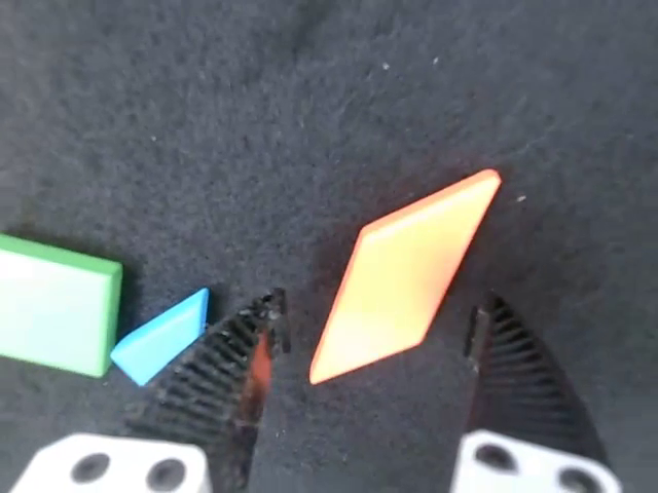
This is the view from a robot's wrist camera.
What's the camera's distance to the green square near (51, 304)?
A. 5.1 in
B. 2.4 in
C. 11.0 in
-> A
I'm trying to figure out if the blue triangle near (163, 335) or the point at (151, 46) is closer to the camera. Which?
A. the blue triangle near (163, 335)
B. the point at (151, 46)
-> B
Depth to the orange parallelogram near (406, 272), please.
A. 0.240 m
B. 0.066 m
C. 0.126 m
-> C
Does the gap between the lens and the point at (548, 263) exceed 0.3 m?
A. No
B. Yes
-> A
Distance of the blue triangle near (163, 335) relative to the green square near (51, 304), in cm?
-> 3.1 cm.
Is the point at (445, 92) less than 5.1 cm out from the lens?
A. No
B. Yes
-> A
